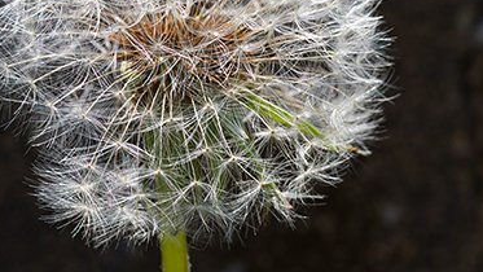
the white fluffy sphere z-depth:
16.5cm
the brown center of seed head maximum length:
1.4cm
